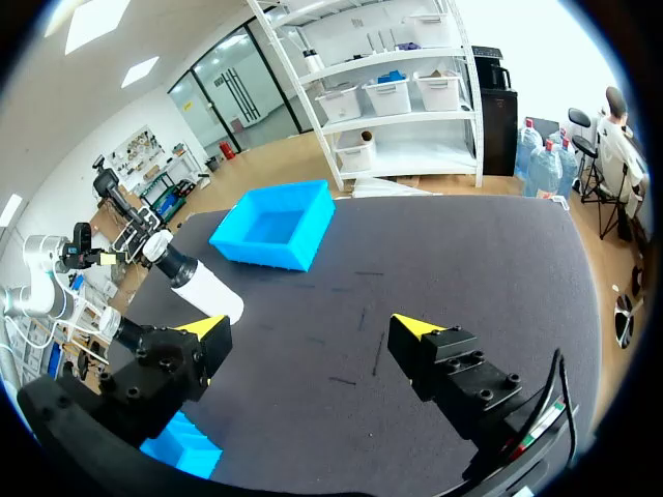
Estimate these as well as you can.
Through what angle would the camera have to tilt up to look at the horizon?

45°

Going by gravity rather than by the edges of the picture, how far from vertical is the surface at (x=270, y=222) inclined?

87°

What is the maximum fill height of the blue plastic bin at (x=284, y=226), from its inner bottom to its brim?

6.8 centimetres

